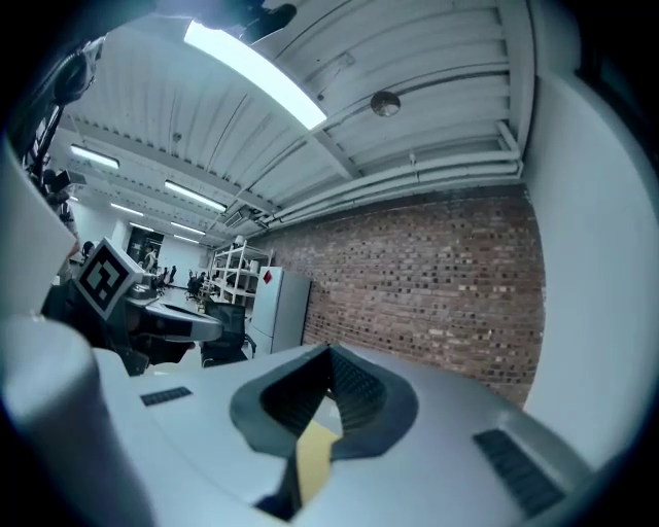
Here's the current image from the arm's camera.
Estimate the camera's range to point (213, 296). I need it in m. Reply in plain English.
=> I'd say 3.47 m.
what depth is point (244, 278) at
I need it in m. Reply in plain English.
=> About 3.84 m from the camera.
Which is closer to the camera if you compare point (290, 209) and point (427, 241)? Reply in plain English.
=> Pretty sure it's point (427, 241).
Calculate the distance from point (427, 241) to point (186, 262). I need it in m. Reply in plain English.
=> I get 6.43 m.
depth from camera for point (186, 262)
I need it in m. Reply in plain English.
=> Roughly 4.10 m from the viewpoint.
the depth at point (423, 322)? I need it in m. Reply in plain English.
=> Point (423, 322) sits about 1.23 m away.
